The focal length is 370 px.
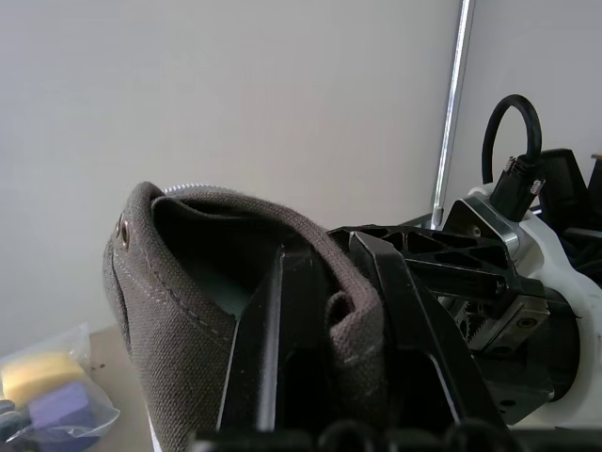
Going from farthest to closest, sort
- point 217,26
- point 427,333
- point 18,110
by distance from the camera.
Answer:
point 217,26 → point 18,110 → point 427,333

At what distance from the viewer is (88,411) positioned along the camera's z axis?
0.361m

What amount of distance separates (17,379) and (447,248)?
43.9 centimetres

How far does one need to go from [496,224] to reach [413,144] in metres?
0.785

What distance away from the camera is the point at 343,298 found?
0.227ft

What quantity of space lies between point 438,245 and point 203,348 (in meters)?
0.082

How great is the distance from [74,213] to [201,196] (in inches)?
19.36

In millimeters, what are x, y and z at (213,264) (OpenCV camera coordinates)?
(-25, 10, 106)

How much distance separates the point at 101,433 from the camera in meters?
0.373

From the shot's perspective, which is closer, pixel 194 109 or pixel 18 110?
pixel 18 110

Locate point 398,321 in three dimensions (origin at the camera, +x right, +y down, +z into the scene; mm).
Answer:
(17, 16, 64)

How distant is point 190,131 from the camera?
1.894 feet

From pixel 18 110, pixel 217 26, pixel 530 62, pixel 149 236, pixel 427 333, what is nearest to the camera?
pixel 427 333

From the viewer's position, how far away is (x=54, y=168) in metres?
0.477

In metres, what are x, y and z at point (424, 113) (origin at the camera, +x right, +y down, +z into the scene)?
(0.297, -0.273, 0.883)

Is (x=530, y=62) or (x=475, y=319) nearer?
(x=475, y=319)

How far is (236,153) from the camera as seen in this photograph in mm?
640

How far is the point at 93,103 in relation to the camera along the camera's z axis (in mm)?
490

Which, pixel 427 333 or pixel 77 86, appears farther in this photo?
pixel 77 86

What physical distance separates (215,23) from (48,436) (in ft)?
1.806

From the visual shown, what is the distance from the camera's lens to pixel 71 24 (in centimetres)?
44.3

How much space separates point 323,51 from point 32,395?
66.3cm

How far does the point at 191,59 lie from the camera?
1.798 feet
